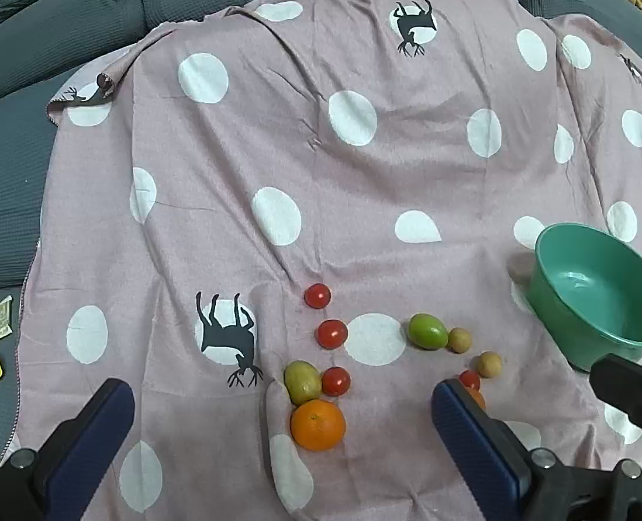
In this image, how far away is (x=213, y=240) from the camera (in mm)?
391

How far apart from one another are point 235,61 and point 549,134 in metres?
0.50

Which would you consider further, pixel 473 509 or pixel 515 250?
pixel 515 250

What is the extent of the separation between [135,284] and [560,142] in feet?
2.27

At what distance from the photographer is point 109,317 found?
35.6 centimetres

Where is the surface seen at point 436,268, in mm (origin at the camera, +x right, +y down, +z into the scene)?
(146, 9, 436)

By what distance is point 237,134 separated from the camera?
16.17 inches

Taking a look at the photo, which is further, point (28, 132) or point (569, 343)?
point (28, 132)

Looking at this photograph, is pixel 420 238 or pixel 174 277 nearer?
pixel 174 277

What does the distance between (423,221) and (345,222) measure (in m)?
0.12

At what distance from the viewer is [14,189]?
1.274 feet

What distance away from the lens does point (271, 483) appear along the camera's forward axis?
0.813 ft

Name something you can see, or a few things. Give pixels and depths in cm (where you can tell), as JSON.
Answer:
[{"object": "pink polka-dot cloth", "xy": [345, 191], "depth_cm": 47.0}, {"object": "yellow-green fruit", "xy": [302, 382], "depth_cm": 30.6}, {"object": "orange", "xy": [318, 424], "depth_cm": 26.8}, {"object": "green fruit", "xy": [427, 331], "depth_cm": 34.9}, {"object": "empty green bowl", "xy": [602, 296]}]

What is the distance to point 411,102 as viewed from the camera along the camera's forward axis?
421mm

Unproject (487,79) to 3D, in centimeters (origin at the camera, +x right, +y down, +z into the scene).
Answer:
(24.1, -25.7, 42.3)

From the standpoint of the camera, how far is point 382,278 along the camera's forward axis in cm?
43.7

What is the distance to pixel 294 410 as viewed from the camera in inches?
11.85

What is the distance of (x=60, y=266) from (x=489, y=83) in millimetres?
627
